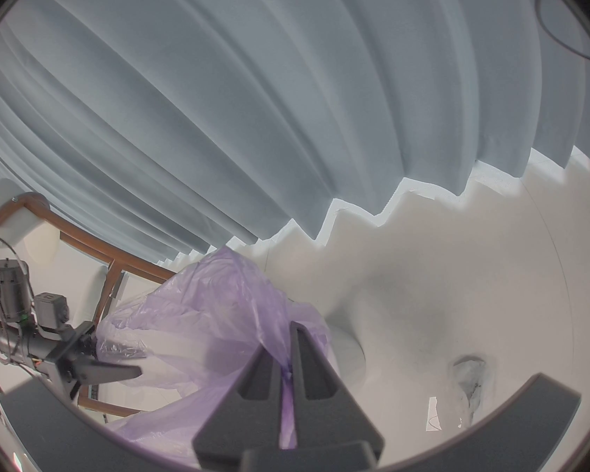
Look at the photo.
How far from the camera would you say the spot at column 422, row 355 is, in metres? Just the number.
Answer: 0.252
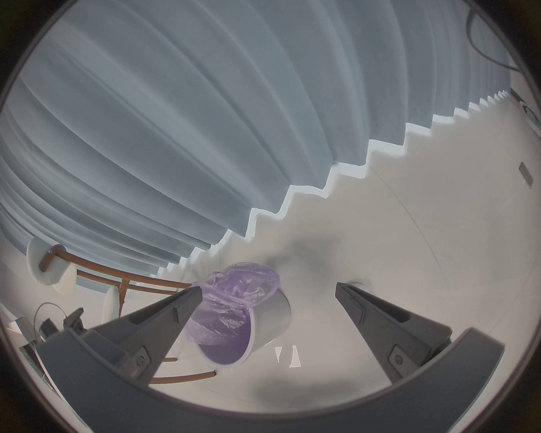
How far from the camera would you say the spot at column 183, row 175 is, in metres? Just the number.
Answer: 0.397
